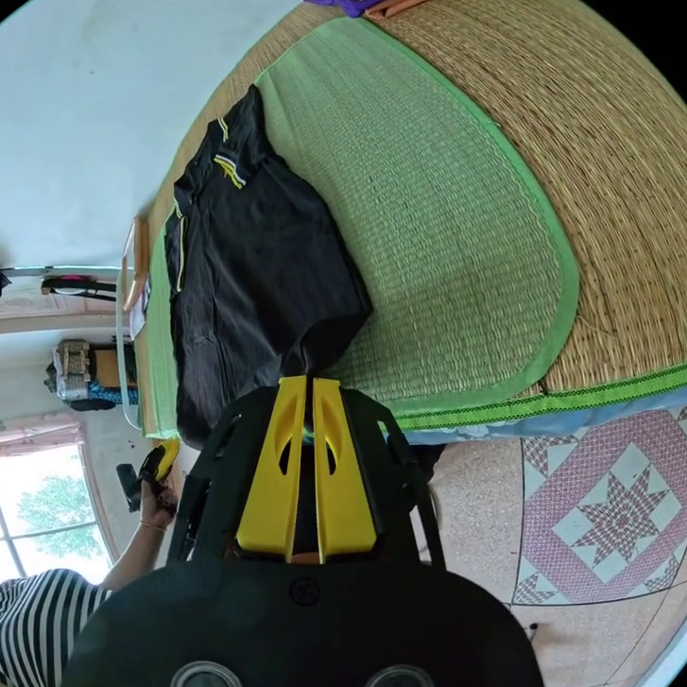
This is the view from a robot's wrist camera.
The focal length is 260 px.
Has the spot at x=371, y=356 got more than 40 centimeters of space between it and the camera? No
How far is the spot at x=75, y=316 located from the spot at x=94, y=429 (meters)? 1.711 meters
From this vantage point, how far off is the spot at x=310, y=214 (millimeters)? 349 millimeters
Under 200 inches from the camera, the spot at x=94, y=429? Yes
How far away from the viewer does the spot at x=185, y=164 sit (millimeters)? 753 millimeters
